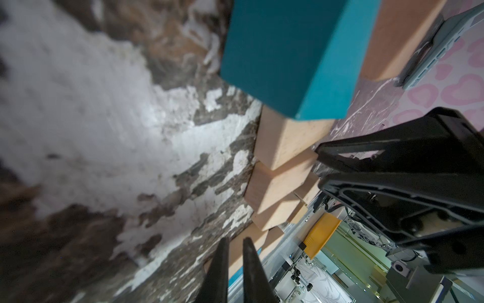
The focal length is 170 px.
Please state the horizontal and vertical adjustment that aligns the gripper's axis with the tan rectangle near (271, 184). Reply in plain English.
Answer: Relative to where the gripper currently aims, the tan rectangle near (271, 184) lies 19 mm to the right and 29 mm up.
